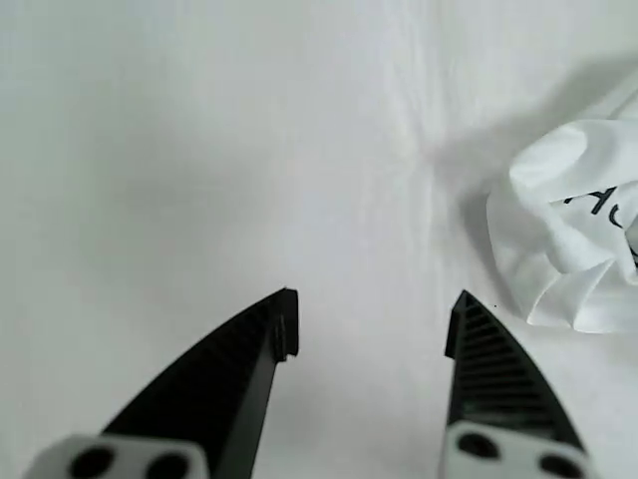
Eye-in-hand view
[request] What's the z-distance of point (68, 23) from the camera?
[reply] About 28.2 centimetres
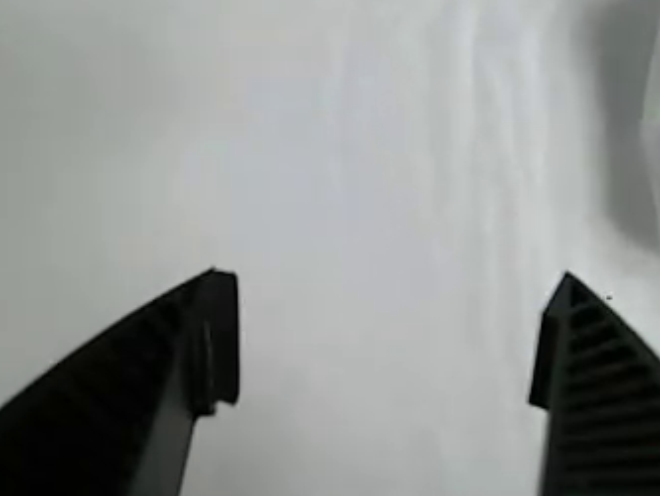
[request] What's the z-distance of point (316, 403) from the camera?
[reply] About 25.9 centimetres
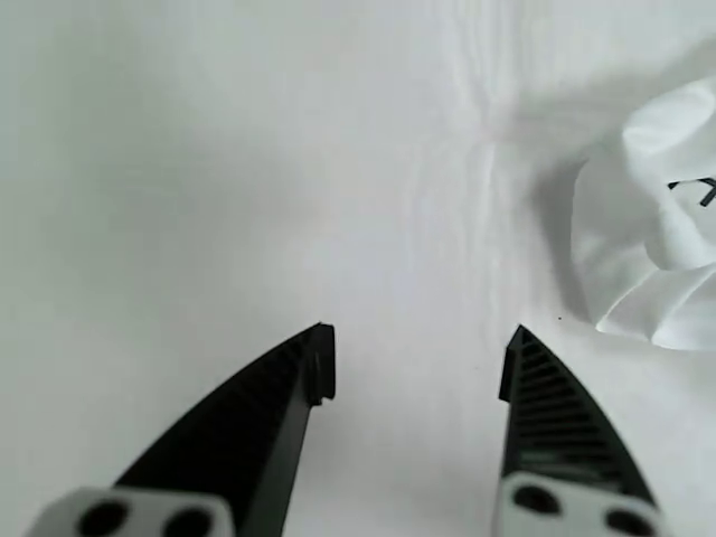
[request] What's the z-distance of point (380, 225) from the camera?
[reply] About 23.7 centimetres
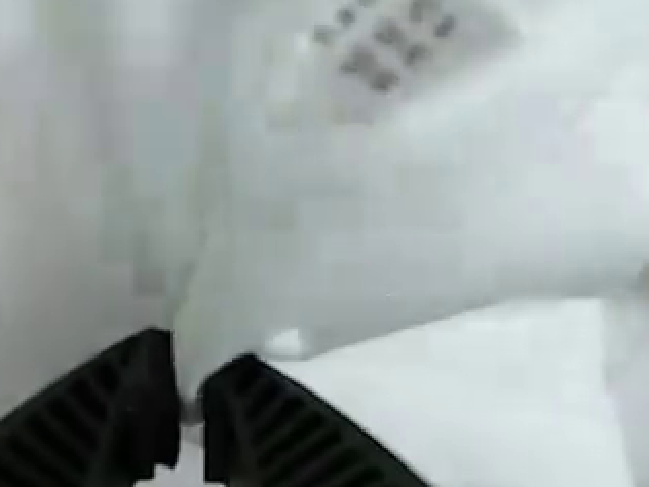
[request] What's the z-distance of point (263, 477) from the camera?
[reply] About 10.5 centimetres
